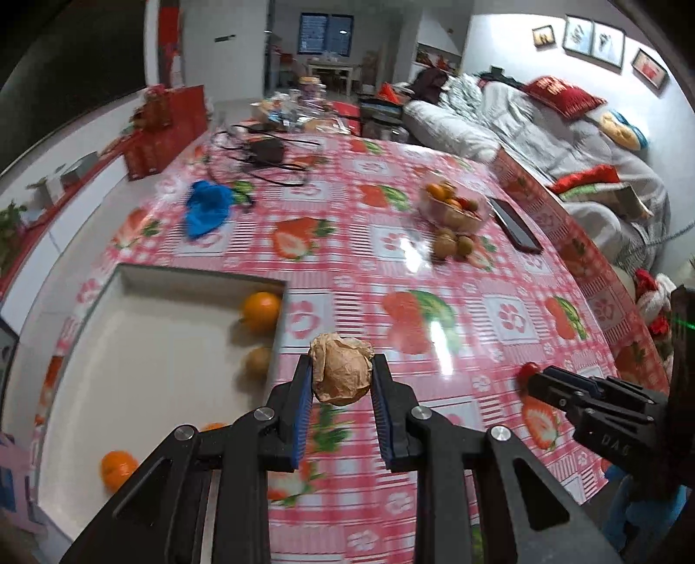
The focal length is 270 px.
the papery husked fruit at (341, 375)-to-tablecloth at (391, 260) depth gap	0.205 meters.
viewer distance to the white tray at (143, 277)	0.228 meters.
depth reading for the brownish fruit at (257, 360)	0.189 meters.
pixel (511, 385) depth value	0.218 meters.
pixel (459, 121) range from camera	1.557 meters.
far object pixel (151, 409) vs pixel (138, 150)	Pixel (138, 150).
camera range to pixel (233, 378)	0.199 meters.
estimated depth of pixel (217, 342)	0.217 meters.
